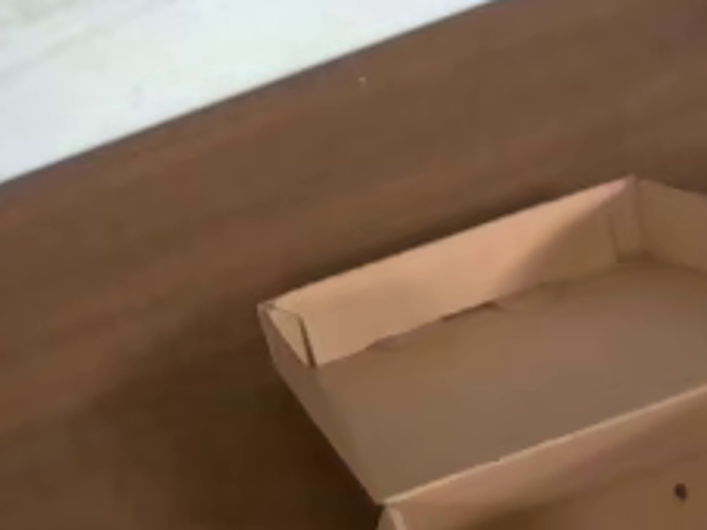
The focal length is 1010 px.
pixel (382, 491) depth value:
393 millimetres
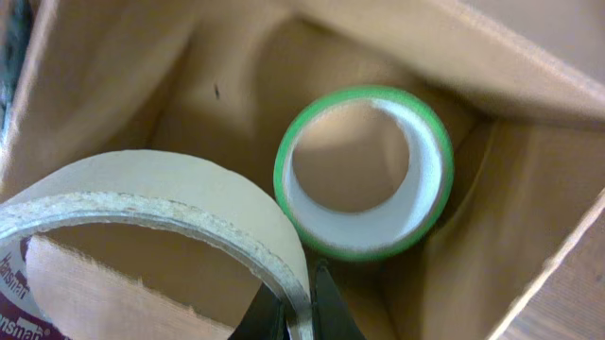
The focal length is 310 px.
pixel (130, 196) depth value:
62 millimetres
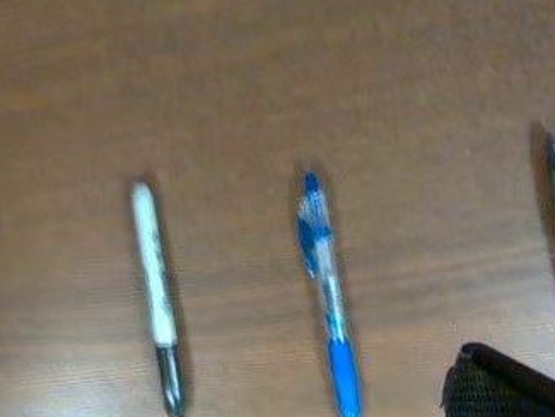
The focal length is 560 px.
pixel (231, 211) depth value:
293 millimetres
